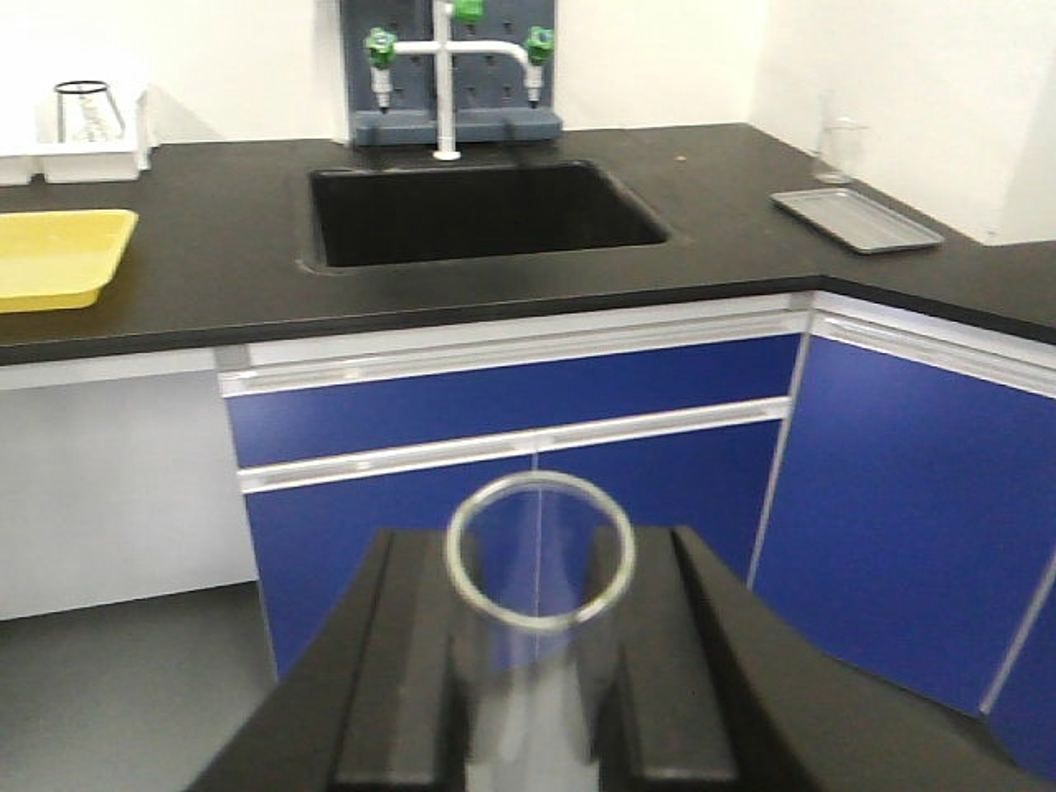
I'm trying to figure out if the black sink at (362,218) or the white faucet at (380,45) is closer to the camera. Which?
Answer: The white faucet is nearer the lens.
